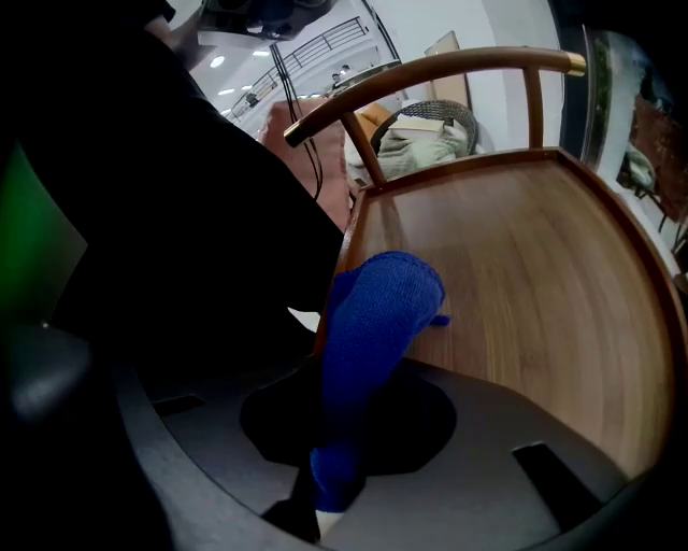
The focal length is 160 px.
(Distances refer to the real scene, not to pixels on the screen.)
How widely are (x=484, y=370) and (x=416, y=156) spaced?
66.1 centimetres

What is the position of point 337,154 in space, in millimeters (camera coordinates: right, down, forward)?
(-53, -447, 530)

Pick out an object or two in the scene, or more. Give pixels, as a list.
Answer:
- blue cloth (382, 301)

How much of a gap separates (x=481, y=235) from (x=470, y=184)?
7.8 centimetres

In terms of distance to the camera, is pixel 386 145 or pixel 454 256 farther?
pixel 386 145

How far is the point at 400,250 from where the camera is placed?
0.149 m

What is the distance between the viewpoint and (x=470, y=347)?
82 millimetres

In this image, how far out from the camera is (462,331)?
89mm

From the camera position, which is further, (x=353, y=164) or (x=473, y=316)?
(x=353, y=164)

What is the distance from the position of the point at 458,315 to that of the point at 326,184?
603 mm

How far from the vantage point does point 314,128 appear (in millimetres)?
157

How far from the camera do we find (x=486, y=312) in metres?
0.087

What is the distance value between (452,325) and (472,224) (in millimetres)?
93

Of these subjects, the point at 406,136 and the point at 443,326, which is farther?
the point at 406,136

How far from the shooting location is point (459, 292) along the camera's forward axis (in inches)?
4.05

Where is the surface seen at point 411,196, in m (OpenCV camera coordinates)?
(0.073, -0.094, 0.182)

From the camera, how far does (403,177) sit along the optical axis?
0.190 metres

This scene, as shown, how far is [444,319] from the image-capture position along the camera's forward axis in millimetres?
98
